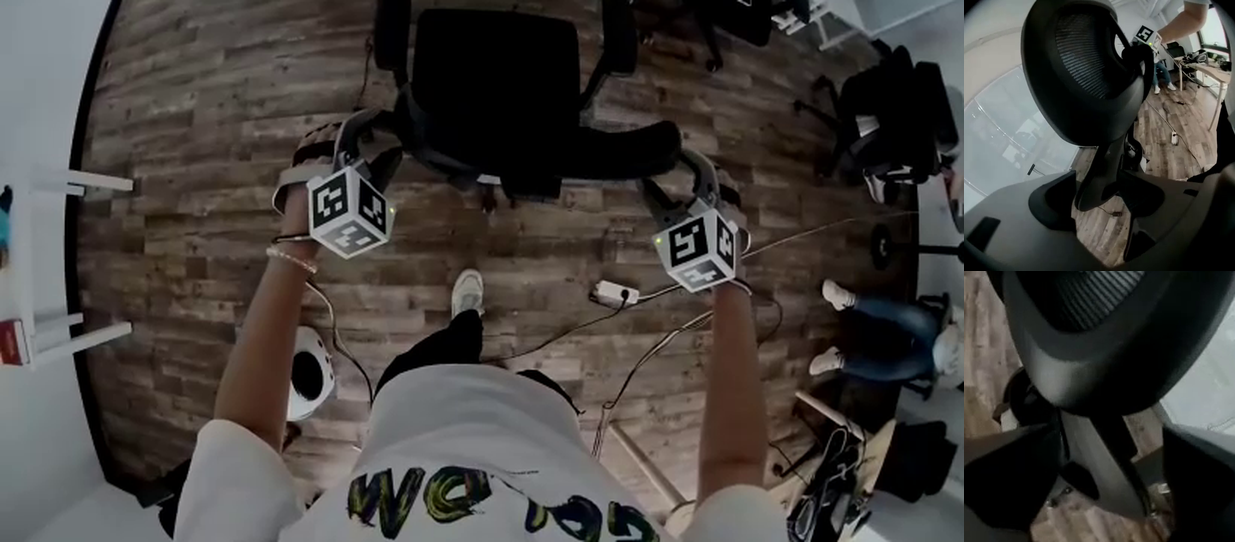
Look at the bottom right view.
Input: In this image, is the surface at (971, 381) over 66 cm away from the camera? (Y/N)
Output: Y
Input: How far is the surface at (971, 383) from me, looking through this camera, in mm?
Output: 1089 mm
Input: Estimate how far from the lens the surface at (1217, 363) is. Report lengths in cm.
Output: 140.1 cm
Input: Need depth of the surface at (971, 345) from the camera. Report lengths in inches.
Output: 45.9 in
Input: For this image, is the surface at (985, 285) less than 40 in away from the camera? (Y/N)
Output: N
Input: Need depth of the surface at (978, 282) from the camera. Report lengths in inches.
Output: 54.3 in
